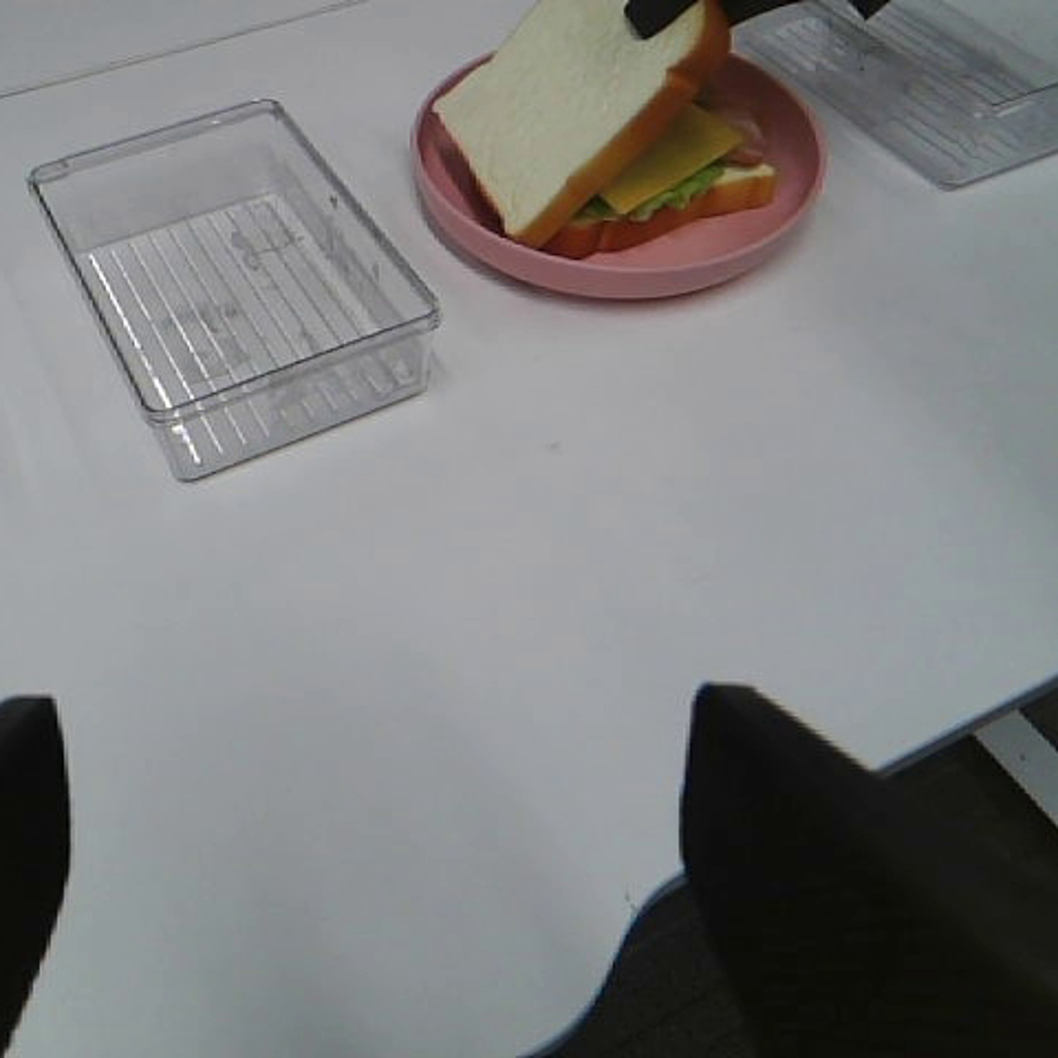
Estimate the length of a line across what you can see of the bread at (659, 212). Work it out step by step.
Actual size ≈ 12.3 cm
Edge pixels: (545, 248), (775, 177)
Apparent size = √((775 - 545)² + (248 - 177)²) = 241 px
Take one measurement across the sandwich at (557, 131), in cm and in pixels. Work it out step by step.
Actual size ≈ 11.7 cm
Edge pixels: (466, 160), (708, 85)
Apparent size = √((708 - 466)² + (160 - 85)²) = 253 px
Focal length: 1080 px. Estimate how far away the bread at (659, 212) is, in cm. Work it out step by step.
Distance from the camera = focal length × actual size / apparent size = 1080 × 12.3 / 241 = 55.1 cm
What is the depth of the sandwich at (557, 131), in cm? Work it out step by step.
Distance from the camera = focal length × actual size / apparent size = 1080 × 11.7 / 253 = 49.9 cm
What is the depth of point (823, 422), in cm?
47.6
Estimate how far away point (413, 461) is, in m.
0.470
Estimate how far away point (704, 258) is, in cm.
53.9
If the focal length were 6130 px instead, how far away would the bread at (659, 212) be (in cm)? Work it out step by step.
Distance from the camera = focal length × actual size / apparent size = 6130 × 12.3 / 241 = 312.9 cm
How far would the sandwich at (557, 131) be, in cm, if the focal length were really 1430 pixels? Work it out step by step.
Distance from the camera = focal length × actual size / apparent size = 1430 × 11.7 / 253 = 66.1 cm
